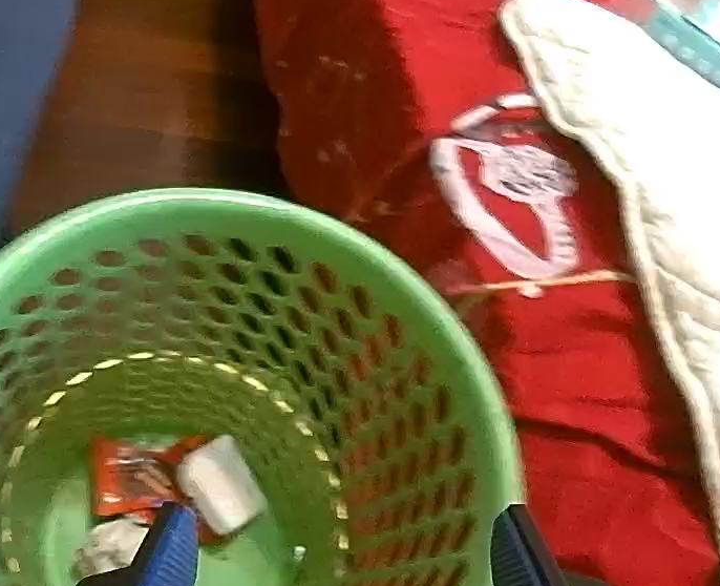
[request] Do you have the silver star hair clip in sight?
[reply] No
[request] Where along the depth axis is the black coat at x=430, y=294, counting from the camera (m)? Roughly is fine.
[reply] Black coat not found
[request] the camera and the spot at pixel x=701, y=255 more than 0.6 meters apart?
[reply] No
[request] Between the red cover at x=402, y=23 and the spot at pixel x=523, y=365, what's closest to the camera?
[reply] spot at pixel x=523, y=365
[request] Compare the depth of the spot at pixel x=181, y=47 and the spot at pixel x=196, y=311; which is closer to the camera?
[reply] spot at pixel x=196, y=311
